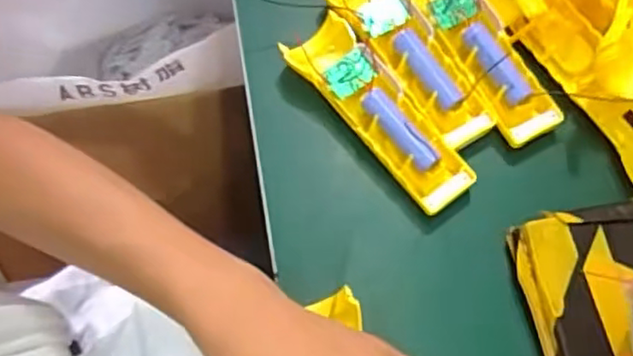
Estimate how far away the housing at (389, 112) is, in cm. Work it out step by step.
Opposite edges: (311, 35), (457, 199)
True size ≈ 15.1 cm
Size in pixels = sqrt((457 - 311)^2 + (199 - 35)^2) = 220 px
Focal length ≈ 630 px
Depth = focal length * true size / size in pixels = 630 * 15.1 / 220 = 43.2 cm
